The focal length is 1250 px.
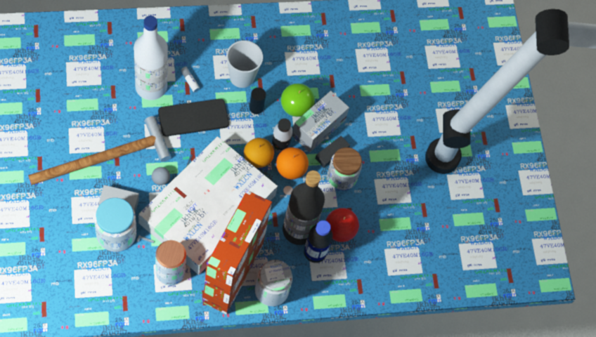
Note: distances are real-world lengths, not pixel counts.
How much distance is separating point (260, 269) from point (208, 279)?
0.147 meters

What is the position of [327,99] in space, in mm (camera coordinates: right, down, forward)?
(71, -164, 2948)

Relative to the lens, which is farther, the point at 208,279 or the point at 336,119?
the point at 336,119

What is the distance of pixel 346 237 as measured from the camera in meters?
2.834

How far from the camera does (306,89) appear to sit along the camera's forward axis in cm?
295.7

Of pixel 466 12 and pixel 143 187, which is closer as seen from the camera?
pixel 143 187

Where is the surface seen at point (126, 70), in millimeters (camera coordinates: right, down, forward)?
(-414, -236, 3008)

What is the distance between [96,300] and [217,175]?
392 mm

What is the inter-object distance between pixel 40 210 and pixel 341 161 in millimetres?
694

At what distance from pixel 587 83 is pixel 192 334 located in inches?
60.25

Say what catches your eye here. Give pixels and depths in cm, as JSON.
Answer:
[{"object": "hammer", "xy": [109, 154], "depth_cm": 288.6}, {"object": "can", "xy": [170, 262], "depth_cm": 269.0}]

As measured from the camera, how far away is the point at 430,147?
9.731 feet

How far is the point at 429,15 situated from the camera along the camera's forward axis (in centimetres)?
315.8

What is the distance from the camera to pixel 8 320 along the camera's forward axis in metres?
2.726

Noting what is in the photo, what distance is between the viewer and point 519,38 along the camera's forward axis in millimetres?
3157

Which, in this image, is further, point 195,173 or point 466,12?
point 466,12

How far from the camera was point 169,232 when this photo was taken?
2.786m

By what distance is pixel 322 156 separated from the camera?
9.656 feet
